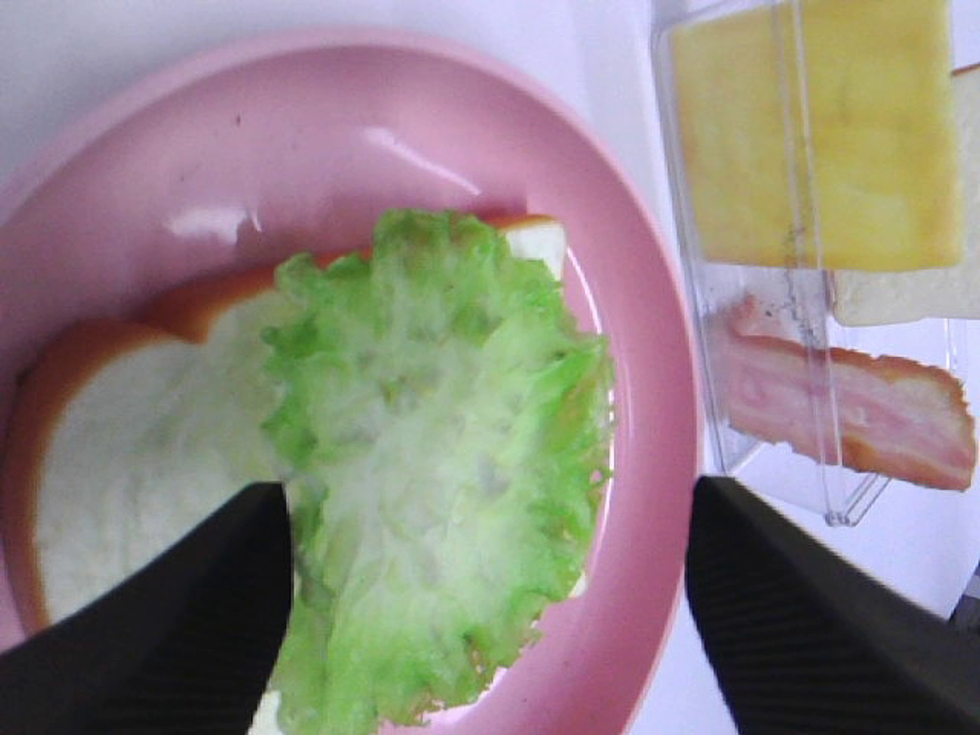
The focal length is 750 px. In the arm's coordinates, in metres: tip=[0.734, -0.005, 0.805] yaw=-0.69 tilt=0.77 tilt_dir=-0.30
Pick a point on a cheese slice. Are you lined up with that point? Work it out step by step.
Cheese slice: at (838, 152)
Spot straight below the gripper: (342, 474)
Offset right in the image ≈ 0.147 m
Offset up in the image ≈ 0.076 m
Image right, in the arm's axes = (cos(yaw), sin(yaw)) = (cos(-0.69), sin(-0.69)) = (0.771, -0.637)
Image up, in the arm's axes = (-sin(yaw), cos(yaw)) = (0.637, 0.771)
Move = offset right × image right + offset up × image up = 0.147 × (0.771, -0.637) + 0.076 × (0.637, 0.771) = (0.162, -0.035) m
New position = tip + move = (0.734, -0.005) + (0.162, -0.035) = (0.896, -0.040) m
Length of the move = √(0.162² + (-0.035)²) = 0.166 m
Lined up (within 0.02 m)? 0.166 ≥ 0.02, so no
